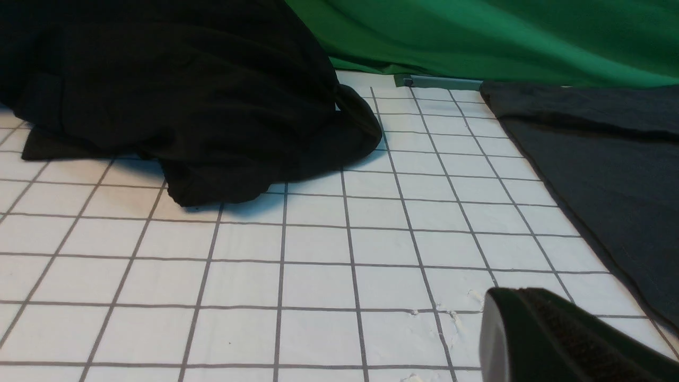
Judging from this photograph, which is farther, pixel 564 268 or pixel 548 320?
pixel 564 268

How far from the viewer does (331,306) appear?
286 mm

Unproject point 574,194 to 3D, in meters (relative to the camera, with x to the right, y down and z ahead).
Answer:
(0.199, -0.002, 0.411)

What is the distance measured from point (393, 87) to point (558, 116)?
0.186m

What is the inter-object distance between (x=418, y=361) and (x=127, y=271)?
0.180 meters

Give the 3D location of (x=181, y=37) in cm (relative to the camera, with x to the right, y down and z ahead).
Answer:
(-12.3, -12.2, 36.8)

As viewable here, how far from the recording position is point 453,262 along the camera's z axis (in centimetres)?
33.1

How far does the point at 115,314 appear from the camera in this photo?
26.6 cm

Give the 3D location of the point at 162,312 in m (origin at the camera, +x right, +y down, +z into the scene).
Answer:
(-0.100, 0.065, 0.270)

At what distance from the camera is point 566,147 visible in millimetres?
484

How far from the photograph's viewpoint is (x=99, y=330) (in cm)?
25.6

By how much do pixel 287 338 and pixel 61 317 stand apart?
0.122 meters

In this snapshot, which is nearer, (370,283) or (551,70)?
(370,283)

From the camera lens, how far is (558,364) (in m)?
0.085

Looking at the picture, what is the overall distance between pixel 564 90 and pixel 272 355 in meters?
0.513

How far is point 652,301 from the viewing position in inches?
12.45

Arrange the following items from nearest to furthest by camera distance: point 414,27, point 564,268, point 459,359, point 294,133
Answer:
1. point 459,359
2. point 564,268
3. point 294,133
4. point 414,27

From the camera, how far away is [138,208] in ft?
1.124

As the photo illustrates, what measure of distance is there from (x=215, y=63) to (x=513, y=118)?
1.077 ft

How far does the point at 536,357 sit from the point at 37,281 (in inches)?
11.28

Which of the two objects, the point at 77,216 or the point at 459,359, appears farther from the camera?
the point at 77,216

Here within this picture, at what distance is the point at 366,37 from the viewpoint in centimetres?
60.1

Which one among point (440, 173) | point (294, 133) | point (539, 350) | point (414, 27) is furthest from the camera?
point (414, 27)
